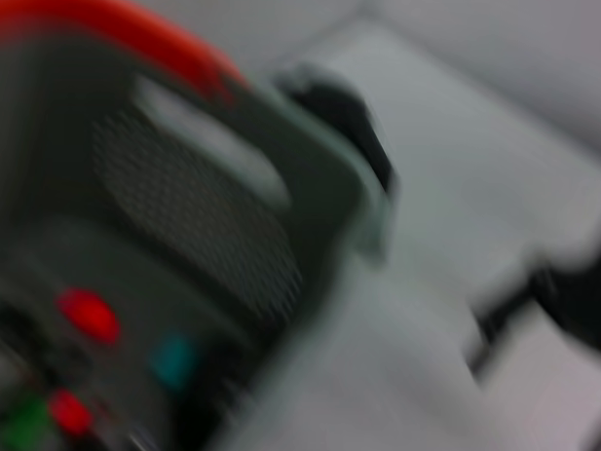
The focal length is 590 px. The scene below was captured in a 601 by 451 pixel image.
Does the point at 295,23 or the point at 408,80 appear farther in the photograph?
the point at 408,80

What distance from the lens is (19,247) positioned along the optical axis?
46.3 cm

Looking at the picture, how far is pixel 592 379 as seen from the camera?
1.829 ft

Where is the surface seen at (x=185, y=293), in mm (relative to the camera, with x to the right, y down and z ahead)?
(-95, 57, 491)

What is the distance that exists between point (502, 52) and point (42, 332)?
0.68 meters

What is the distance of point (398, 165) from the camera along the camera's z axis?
0.71 meters

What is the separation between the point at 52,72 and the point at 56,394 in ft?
0.70

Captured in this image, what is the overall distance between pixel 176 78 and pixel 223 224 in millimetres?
112

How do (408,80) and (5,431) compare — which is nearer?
(5,431)

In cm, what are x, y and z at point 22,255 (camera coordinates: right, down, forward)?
(-21.7, 2.4, 46.7)

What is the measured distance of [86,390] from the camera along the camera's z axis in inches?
16.33

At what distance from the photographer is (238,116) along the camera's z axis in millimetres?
373

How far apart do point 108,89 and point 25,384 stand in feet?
0.68

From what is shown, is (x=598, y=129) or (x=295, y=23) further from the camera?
(x=598, y=129)

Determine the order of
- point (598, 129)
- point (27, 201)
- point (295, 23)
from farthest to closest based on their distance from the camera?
1. point (598, 129)
2. point (295, 23)
3. point (27, 201)

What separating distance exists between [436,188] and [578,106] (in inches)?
10.44

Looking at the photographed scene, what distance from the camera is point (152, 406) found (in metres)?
0.42

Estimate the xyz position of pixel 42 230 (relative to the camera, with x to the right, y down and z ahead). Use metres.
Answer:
(-0.203, 0.004, 0.469)

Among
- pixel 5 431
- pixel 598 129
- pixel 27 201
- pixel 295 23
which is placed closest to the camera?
pixel 5 431

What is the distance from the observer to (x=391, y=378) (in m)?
0.50

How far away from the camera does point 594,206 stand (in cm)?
76.1

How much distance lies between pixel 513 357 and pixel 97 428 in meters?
0.36

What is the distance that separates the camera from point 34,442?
38.1 centimetres
